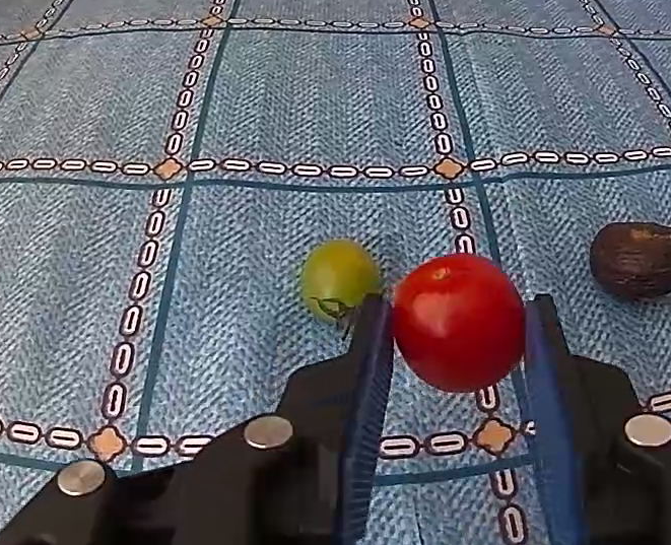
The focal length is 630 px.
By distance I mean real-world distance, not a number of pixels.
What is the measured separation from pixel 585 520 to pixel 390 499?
0.402 ft

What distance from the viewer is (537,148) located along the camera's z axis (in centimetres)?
28.1

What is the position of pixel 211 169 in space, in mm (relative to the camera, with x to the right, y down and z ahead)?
(-56, -44, 274)

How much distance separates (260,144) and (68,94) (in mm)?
120

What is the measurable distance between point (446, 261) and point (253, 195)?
6.01 inches

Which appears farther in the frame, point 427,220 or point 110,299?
point 427,220

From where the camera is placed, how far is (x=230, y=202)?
0.26m

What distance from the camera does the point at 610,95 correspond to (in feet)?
1.01

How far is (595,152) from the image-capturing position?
11.11 inches

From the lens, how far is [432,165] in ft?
0.92

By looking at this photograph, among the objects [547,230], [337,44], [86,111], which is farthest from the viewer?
[337,44]

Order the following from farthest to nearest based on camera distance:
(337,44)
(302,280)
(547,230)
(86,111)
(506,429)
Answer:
(337,44) → (86,111) → (547,230) → (302,280) → (506,429)

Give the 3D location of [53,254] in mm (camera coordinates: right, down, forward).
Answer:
(-118, -3, 243)

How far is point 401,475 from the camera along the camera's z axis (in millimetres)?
191

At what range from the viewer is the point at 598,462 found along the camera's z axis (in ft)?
0.26

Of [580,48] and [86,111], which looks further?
[580,48]

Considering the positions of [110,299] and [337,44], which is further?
[337,44]

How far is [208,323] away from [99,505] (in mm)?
152

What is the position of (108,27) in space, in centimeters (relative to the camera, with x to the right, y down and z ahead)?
(-14.9, -14.5, 35.5)

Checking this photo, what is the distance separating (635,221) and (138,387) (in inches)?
8.47

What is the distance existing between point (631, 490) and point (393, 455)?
5.01 inches

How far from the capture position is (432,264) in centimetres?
12.9

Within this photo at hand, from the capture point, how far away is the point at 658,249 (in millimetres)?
212
